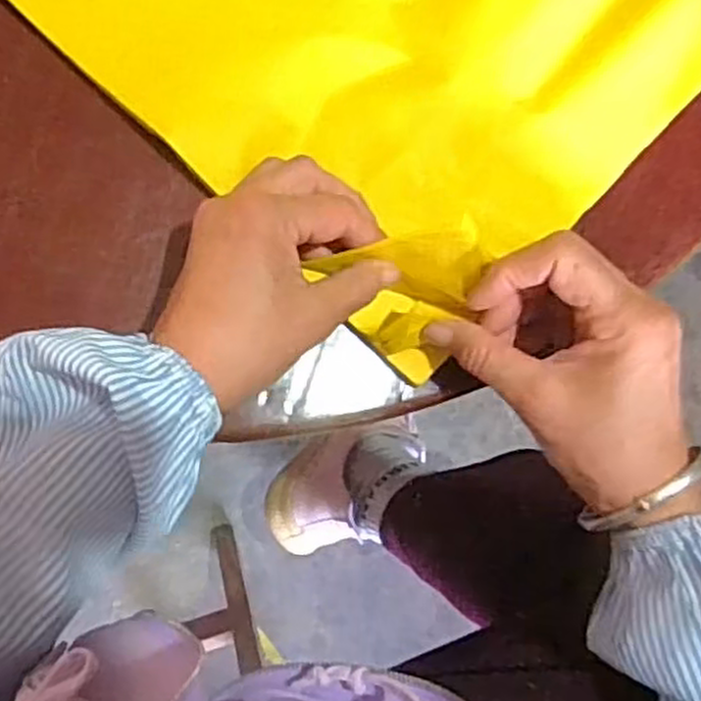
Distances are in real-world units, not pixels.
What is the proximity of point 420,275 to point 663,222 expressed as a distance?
15.4cm

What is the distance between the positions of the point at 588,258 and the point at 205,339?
16.9cm

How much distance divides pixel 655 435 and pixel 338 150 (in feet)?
0.653

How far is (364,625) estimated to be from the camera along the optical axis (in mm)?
898

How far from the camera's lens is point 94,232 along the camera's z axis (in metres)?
0.386

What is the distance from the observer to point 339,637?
35.20 inches

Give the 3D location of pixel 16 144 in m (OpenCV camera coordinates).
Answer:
(-0.173, -0.105, 0.378)

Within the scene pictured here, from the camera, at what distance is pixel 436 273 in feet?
1.261

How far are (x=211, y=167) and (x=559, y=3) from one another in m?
0.200

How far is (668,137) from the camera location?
1.513 ft

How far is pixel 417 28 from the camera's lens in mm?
415

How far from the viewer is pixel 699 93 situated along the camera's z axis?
458 mm

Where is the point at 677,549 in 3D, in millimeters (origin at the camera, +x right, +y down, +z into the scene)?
(132, 83, 345)

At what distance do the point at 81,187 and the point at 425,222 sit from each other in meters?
0.176

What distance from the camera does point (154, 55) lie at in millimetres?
386

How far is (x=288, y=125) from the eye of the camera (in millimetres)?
399

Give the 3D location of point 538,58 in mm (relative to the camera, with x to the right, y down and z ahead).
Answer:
(92, -150, 423)
